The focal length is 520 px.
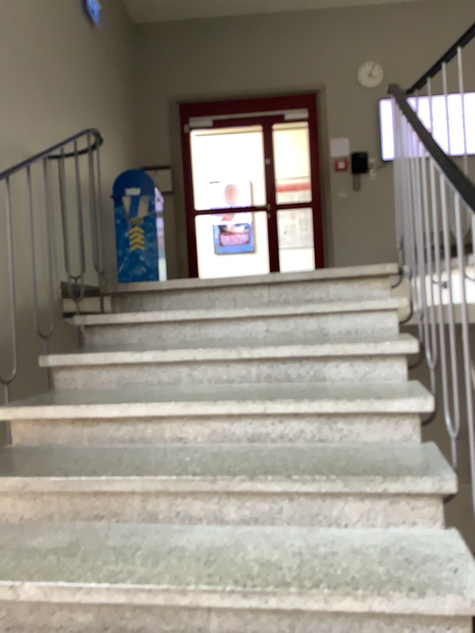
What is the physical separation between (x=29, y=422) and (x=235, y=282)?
1184 millimetres

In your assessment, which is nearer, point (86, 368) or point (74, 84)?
point (86, 368)

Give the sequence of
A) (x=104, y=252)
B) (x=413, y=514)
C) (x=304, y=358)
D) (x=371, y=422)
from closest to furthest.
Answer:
(x=413, y=514) < (x=371, y=422) < (x=304, y=358) < (x=104, y=252)

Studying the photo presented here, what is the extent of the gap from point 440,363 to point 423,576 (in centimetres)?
72

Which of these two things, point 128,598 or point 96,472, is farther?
point 96,472

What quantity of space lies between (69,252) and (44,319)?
1.91ft

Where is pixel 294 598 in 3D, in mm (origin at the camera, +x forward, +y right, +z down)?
(1271, 142, 709)

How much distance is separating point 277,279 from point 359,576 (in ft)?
5.41

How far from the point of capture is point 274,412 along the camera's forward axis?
183 centimetres

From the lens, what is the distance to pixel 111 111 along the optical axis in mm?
4875

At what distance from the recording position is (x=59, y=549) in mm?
1440

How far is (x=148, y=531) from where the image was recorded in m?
1.51

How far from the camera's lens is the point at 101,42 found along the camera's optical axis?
459 cm

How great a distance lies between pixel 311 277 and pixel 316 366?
0.73 metres

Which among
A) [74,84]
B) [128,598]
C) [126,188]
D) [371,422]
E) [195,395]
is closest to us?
[128,598]

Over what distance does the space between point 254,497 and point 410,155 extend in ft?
5.29

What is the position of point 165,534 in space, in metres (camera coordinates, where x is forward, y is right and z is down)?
(1.49, -0.20, 0.65)

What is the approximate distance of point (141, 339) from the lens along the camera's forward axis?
95.2 inches

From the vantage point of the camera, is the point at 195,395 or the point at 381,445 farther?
the point at 195,395

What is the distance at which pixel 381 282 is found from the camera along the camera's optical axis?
8.61ft

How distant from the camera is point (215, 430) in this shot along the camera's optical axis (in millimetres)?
1881

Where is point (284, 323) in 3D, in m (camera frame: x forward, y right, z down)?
(2.38, 0.22, 0.07)

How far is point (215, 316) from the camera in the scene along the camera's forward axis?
247cm
